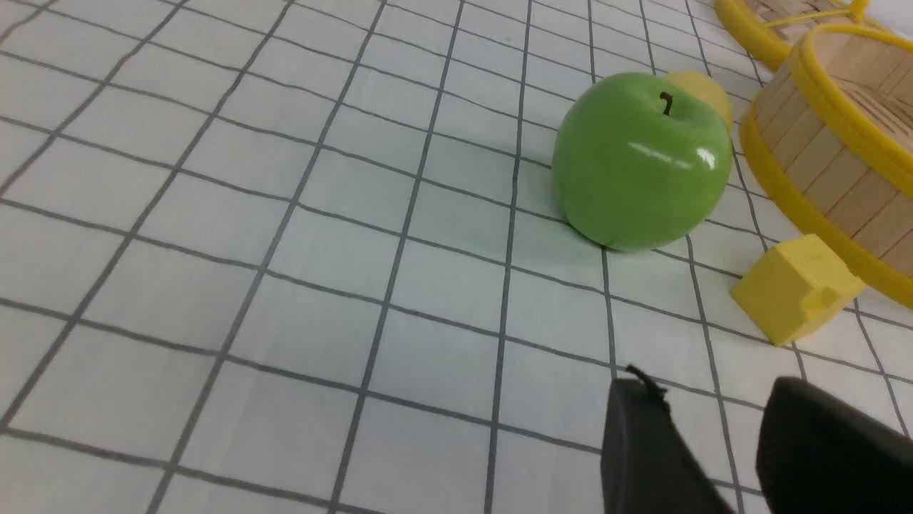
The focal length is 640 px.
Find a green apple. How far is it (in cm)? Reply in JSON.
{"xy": [642, 159], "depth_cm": 26.6}
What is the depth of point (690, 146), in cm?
26.7
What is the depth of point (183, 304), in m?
0.222
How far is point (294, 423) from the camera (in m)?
0.205
